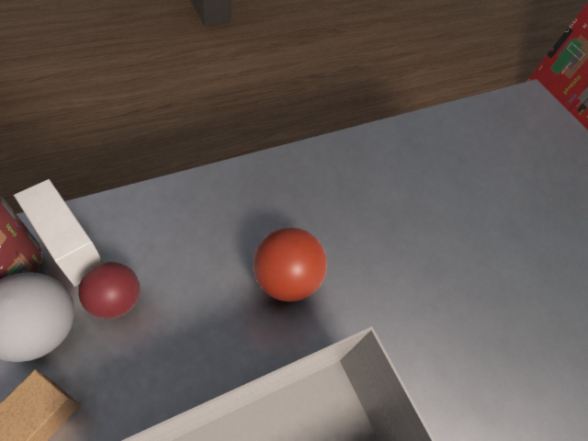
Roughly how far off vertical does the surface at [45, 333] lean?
roughly 27 deg
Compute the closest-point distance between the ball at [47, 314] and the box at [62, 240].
roughly 9mm
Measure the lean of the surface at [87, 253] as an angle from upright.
roughly 0 deg
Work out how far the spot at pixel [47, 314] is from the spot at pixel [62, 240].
roughly 63mm
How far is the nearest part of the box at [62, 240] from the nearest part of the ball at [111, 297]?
roughly 8mm
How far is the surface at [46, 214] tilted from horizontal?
roughly 0 deg
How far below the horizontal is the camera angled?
roughly 58 deg
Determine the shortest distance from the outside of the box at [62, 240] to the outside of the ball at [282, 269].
roughly 132mm
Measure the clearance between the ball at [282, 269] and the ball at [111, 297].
roughly 97mm
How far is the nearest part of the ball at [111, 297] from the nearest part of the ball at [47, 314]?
roughly 5mm
